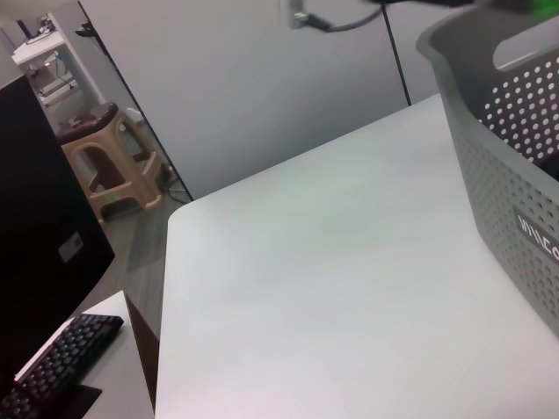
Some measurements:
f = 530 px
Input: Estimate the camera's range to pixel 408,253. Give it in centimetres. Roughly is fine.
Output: 52
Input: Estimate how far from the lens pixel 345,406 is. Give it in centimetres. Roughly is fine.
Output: 41
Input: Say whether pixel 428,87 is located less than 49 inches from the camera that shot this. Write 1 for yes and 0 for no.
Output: 1
